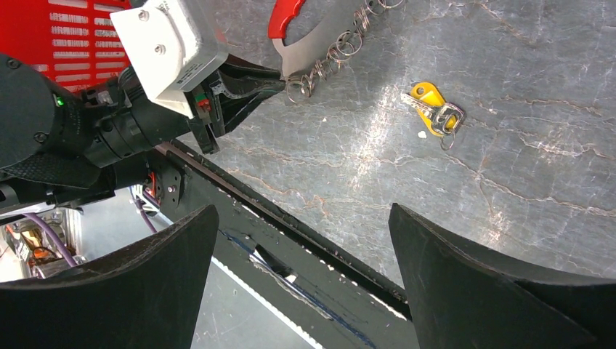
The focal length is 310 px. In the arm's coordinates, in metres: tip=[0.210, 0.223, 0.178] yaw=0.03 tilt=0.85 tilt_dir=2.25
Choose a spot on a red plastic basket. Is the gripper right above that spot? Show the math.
Red plastic basket: at (58, 35)
Spot straight below the gripper: (407, 157)
Gap right in the image ~ -0.397 m
Gap up in the image ~ 0.129 m
Image right, in the arm's axes = (cos(yaw), sin(yaw)) = (cos(0.03), sin(0.03)) = (1.000, 0.030)
Image up, in the arm's axes = (-sin(yaw), cos(yaw)) = (-0.030, 1.000)
Move = gap right * image right + gap up * image up = -0.397 * (1.000, 0.030) + 0.129 * (-0.030, 1.000) = (-0.401, 0.117) m
New position = tip + move = (0.210, 0.223) + (-0.401, 0.117) = (-0.191, 0.340) m
Length of the move = sqrt((-0.401)**2 + 0.117**2) = 0.418 m
Lined up (within 0.02 m)? 0.418 >= 0.02, so no
